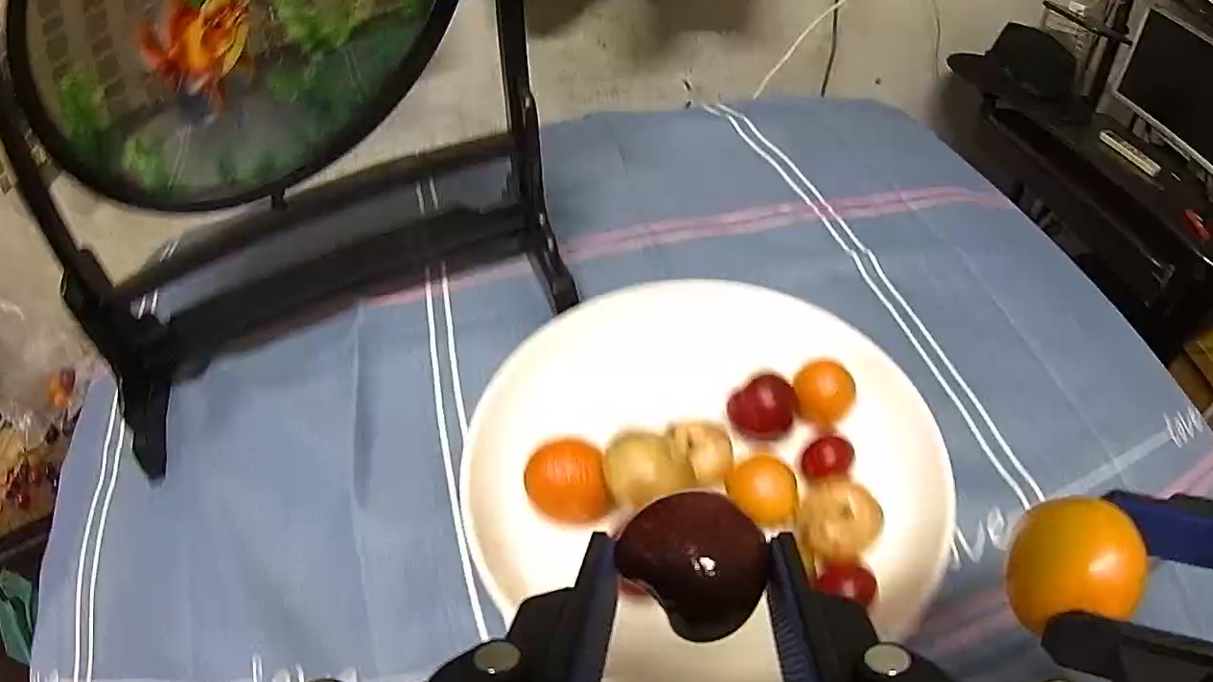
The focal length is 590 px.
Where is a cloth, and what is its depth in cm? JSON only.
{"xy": [297, 548], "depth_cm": 26.8}
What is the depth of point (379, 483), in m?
0.297
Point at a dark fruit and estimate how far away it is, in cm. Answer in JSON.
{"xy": [691, 548], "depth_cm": 11.0}
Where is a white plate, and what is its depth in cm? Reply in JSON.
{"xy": [654, 353], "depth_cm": 35.7}
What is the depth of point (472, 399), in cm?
34.4
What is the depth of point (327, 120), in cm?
27.6
